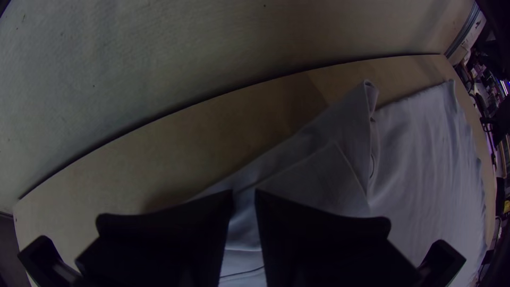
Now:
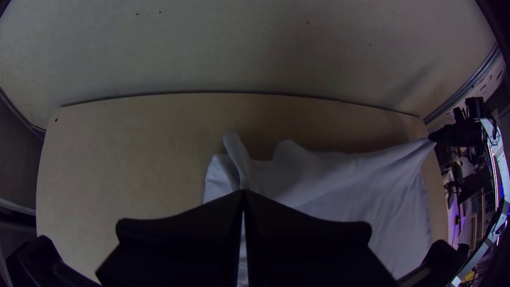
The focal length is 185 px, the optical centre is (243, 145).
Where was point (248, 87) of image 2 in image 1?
[173, 96]
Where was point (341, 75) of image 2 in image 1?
[347, 9]
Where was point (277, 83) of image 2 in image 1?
[225, 65]
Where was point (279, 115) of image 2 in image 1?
[247, 131]
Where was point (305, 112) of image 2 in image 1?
[303, 103]
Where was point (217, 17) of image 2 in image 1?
[28, 29]
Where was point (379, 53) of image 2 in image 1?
out of view
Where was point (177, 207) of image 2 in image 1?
out of view
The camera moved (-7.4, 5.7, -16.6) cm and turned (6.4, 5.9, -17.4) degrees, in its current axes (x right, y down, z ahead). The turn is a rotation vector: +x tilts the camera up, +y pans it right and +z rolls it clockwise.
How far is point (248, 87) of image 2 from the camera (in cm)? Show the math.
Same point in image 1: (173, 96)
Lens distortion: too large to triangulate
Estimated depth ≈ 31.9 cm
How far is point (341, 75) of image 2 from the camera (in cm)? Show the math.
Same point in image 1: (347, 9)
Lens distortion: too large to triangulate
Estimated depth ≈ 30.9 cm
